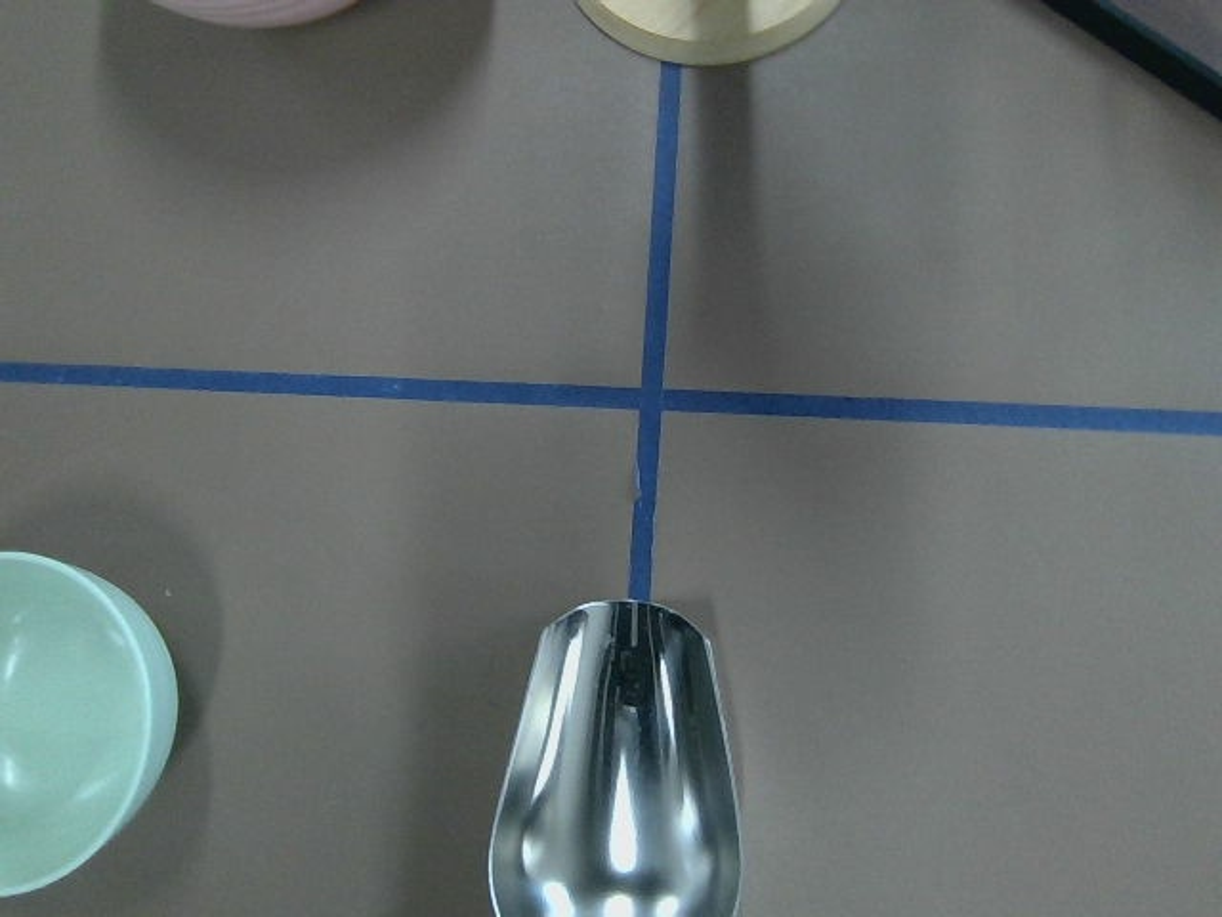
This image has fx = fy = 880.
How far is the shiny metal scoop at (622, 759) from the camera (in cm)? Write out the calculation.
Physical size ≈ 8.8 cm
Endpoints: (510, 759), (728, 759)
Apparent size = 728 - 510 = 218 px
Distance from the camera = focal length * physical size / apparent size = 880 * 8.8 / 218 = 35.5 cm
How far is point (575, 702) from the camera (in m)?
0.363
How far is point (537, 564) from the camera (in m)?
0.393
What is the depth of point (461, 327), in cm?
40.9
